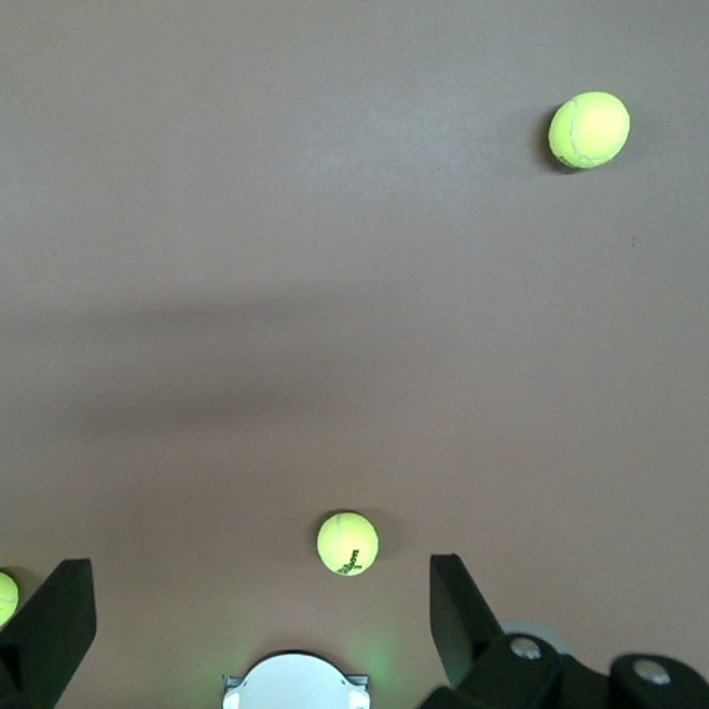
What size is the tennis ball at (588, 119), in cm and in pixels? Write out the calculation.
Real size ≈ 6.5 cm
Opposite edges: (588, 92), (588, 167)
Apparent size = 167 - 92 = 75 px
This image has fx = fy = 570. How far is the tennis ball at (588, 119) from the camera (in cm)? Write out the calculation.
Depth = focal length × real size / apparent size = 570 × 6.5 / 75 = 49.4 cm
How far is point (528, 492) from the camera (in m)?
0.646
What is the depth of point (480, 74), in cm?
54.3
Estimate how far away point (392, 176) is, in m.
0.570
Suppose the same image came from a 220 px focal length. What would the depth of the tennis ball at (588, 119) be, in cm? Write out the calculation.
Depth = focal length × real size / apparent size = 220 × 6.5 / 75 = 19.1 cm
